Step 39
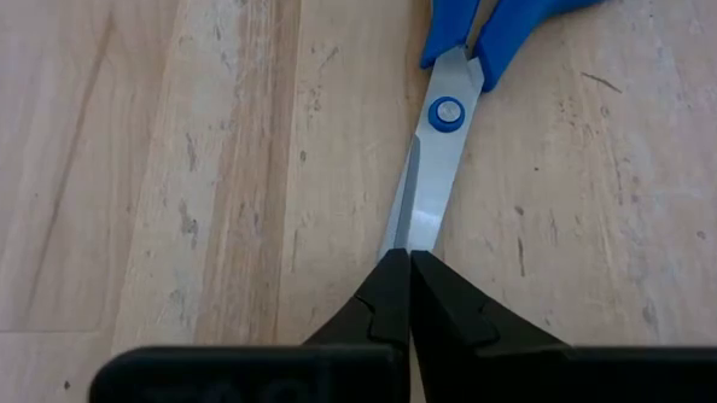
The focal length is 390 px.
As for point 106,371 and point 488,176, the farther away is point 488,176.
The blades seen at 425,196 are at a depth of 4 in.
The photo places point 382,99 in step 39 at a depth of 5 in.
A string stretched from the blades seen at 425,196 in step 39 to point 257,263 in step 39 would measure 2 in.
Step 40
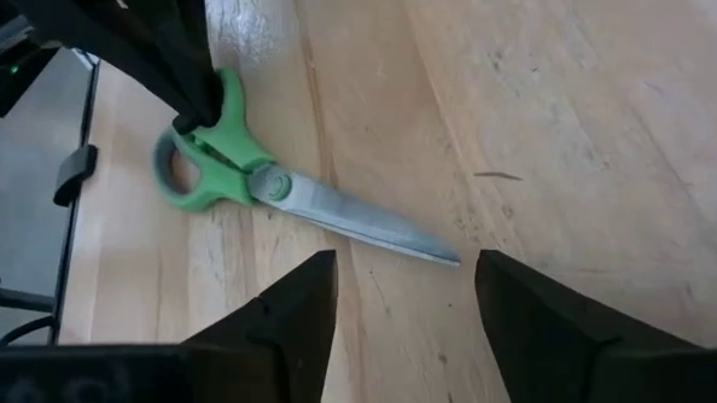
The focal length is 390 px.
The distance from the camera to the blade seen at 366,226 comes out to 5 in.
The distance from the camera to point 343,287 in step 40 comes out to 6 in.
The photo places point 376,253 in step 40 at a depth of 5 in.
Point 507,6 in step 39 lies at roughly 5 in from the camera.
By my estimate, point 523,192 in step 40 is 5 in from the camera.
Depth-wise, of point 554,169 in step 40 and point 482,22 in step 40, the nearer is point 554,169 in step 40.
